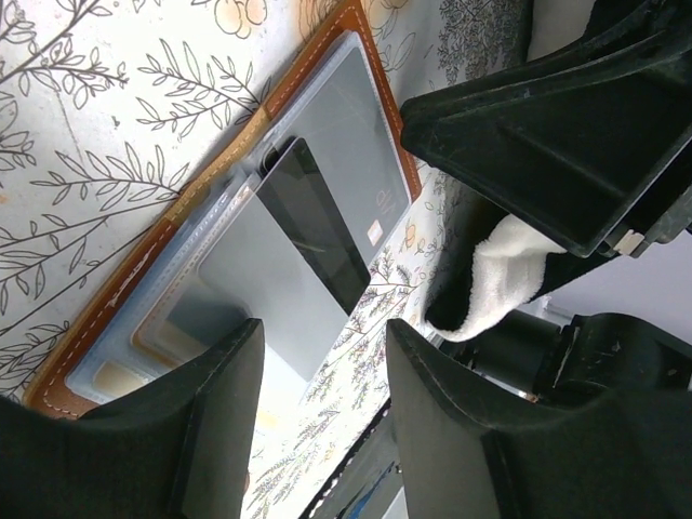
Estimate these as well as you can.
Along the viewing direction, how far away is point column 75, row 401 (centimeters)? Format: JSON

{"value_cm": 11.4}

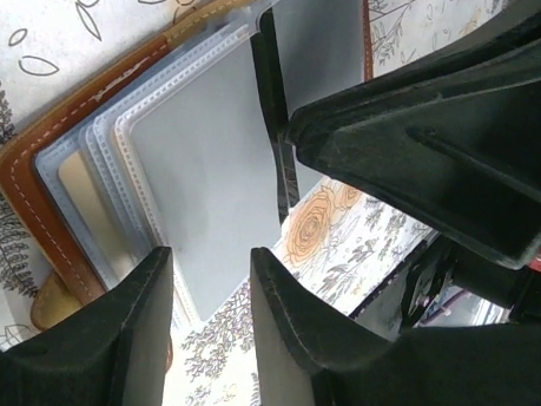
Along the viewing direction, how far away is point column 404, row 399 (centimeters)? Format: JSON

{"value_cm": 3.8}

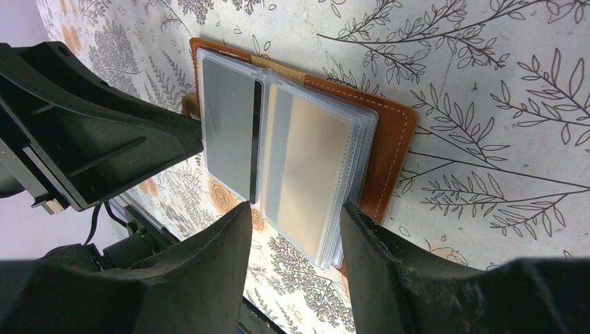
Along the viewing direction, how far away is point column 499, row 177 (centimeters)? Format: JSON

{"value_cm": 10.9}

